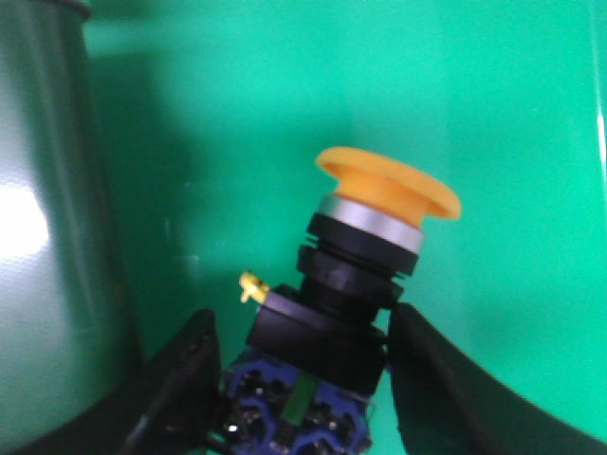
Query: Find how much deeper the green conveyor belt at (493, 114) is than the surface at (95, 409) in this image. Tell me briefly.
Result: Around 11.3 centimetres deeper.
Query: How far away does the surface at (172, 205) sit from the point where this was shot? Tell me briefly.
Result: Approximately 16.7 centimetres.
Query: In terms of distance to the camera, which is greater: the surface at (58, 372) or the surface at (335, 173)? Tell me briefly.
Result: The surface at (335, 173).
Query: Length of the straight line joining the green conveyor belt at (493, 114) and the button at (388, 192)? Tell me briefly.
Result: roughly 10.2 centimetres
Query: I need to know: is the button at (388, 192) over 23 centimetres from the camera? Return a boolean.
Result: False
